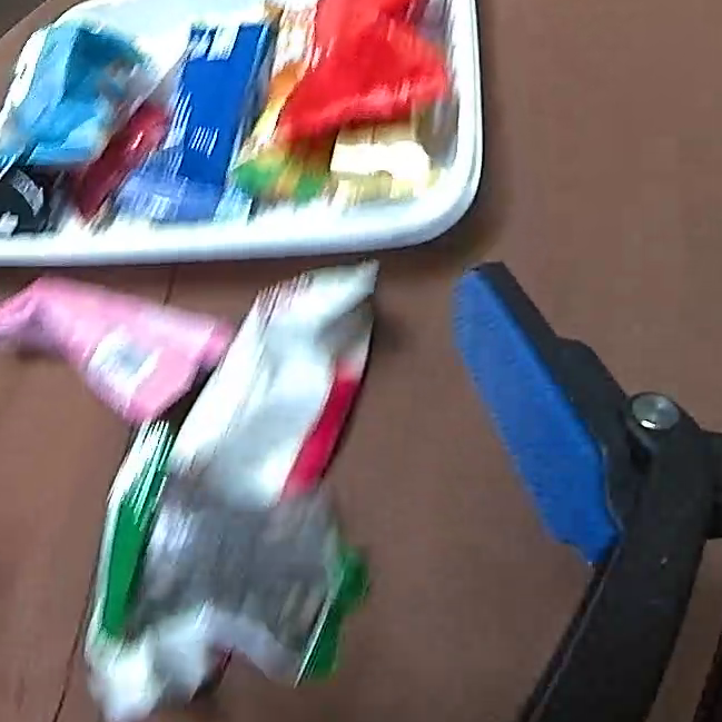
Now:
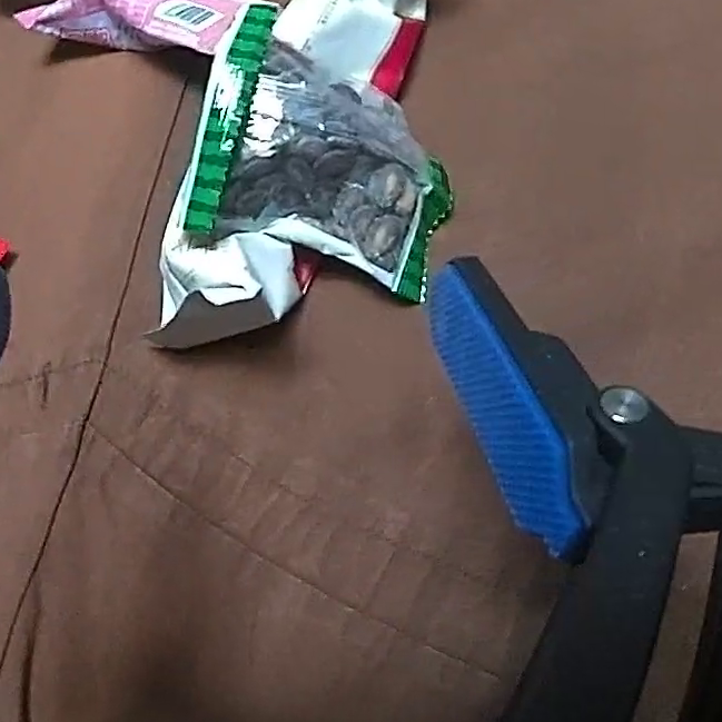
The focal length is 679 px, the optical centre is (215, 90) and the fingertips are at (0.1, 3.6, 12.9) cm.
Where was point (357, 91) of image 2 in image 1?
[263, 510]
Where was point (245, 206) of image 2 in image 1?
[157, 607]
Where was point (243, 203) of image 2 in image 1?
[154, 608]
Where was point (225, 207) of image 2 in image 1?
[135, 622]
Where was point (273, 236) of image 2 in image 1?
[182, 640]
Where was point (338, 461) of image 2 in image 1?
out of view
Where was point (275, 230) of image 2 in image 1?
[185, 634]
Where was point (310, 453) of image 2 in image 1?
out of view
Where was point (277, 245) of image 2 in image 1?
[187, 646]
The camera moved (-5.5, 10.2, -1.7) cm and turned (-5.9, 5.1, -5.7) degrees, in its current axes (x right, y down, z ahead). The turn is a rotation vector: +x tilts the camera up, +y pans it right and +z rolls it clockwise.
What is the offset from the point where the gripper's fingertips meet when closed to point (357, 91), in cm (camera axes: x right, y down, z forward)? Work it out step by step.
In image 1: (263, 510)
Lens distortion: too large to triangulate
Depth ≈ 19.3 cm
Right of the camera = (x − centre x) × depth ÷ focal length = (357 − 215) × 19.3 ÷ 679 = 4.0 cm
Down from the camera = (y − centre y) × depth ÷ focal length = (91 − 90) × 19.3 ÷ 679 = 0.0 cm
From the fingertips = (right, down, depth) − fingertips = (4.0, 0.0, 19.3) − (0.1, 3.6, 12.9) = (3.9, -3.6, 6.4) cm
Between the fingers? no
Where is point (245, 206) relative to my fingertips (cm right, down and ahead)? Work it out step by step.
In image 1: (157, 607)
Lens distortion: too large to triangulate
Depth ≈ 18.4 cm
Right of the camera = (x − centre x) × depth ÷ focal length = (245 − 215) × 18.4 ÷ 679 = 0.8 cm
Down from the camera = (y − centre y) × depth ÷ focal length = (206 − 90) × 18.4 ÷ 679 = 3.1 cm
From the fingertips = (right, down, depth) − fingertips = (0.8, 3.1, 18.4) − (0.1, 3.6, 12.9) = (0.7, -0.5, 5.5) cm
Between the fingers? no
